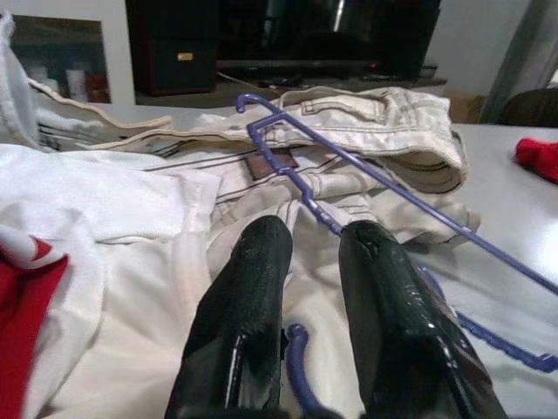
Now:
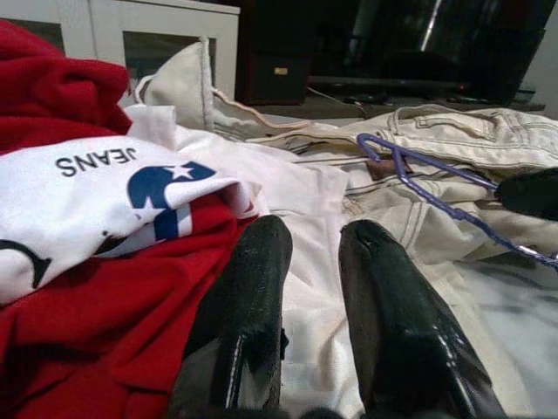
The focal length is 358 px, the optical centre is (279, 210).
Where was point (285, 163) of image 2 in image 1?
[135, 173]
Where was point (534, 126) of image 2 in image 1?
[422, 104]
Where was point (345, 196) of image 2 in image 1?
[217, 205]
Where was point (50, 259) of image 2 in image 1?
out of view
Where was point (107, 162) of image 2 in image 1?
out of view
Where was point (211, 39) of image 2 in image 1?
[93, 22]
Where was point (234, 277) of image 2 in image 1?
on the gripper
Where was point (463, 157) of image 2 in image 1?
[350, 145]
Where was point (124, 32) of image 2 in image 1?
out of view
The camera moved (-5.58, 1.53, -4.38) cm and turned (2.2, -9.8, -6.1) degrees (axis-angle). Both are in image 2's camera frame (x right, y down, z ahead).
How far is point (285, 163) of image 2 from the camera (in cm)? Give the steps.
In image 1: (135, 173)
Lens distortion: small
Corrected for the turn = (135, 173) rotated by (-2.2, 9.8, 6.1) degrees = (206, 177)
Shift in x = 206 - 285 = -79 px
Pixels from centre = 206 - 279 = -73 px
Depth = (focal length * move right - pixels from centre * move ahead) / shift = (358 * (-5.58) - (-73) * (-4.38)) / (-79) = (-1997.64 - 319.74) / (-79) = -2317.38 / (-79) = 29.3 cm
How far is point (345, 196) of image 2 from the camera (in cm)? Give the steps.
In image 1: (217, 205)
Lens distortion: small
Corrected for the turn = (217, 205) rotated by (-2.2, 9.8, 6.1) degrees = (279, 215)
Shift in x = 279 - 345 = -66 px
Pixels from centre = 279 - 279 = 0 px
Depth = (focal length * move right - pixels from centre * move ahead) / shift = (358 * (-5.58) - 0 * (-4.38)) / (-66) = (-1997.64 - 0) / (-66) = -1997.64 / (-66) = 30.3 cm
